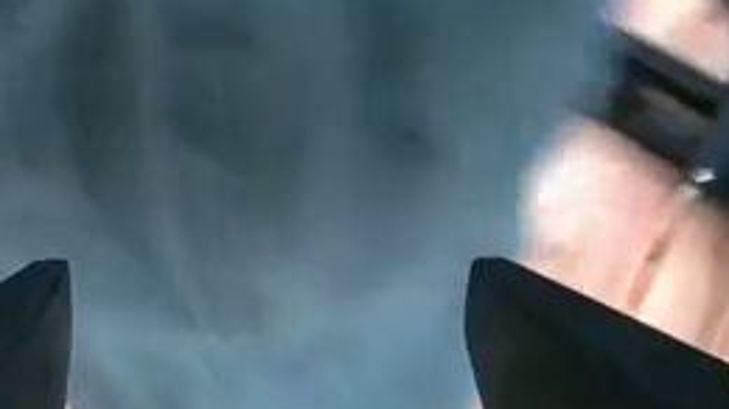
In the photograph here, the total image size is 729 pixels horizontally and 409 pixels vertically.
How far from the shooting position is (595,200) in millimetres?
624

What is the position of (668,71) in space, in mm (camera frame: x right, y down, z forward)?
(206, -94, 674)

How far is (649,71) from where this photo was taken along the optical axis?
67.4 cm

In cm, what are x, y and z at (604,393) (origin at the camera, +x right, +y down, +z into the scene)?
(2.0, 1.6, 8.3)

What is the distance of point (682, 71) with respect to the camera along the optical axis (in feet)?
2.216

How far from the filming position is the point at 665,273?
607 millimetres

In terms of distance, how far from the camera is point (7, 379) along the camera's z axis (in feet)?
0.251

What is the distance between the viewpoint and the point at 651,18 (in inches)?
28.49

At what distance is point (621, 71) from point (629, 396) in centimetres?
61.1

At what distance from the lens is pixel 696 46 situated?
2.337 feet

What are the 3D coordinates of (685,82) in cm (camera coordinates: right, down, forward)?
(21.6, -8.6, 67.0)

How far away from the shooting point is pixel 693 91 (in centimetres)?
66.7

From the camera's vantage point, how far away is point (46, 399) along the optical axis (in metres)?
0.090
